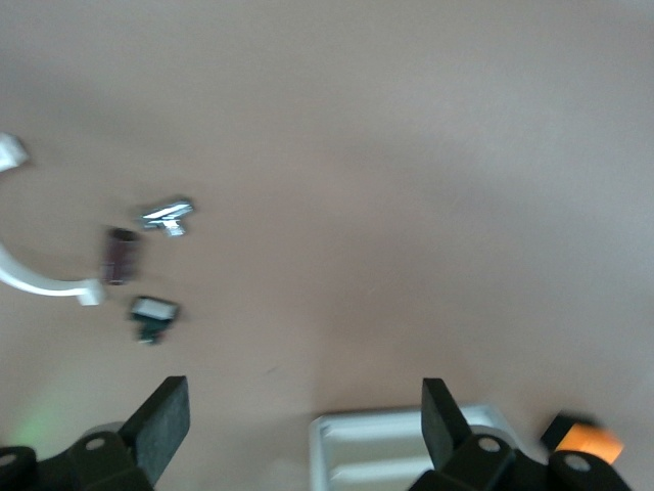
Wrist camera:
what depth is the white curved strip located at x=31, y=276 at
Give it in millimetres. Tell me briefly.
461 mm or so.

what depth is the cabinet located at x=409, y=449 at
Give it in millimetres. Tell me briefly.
605 mm or so.

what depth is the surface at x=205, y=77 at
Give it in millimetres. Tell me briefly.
395 mm or so.

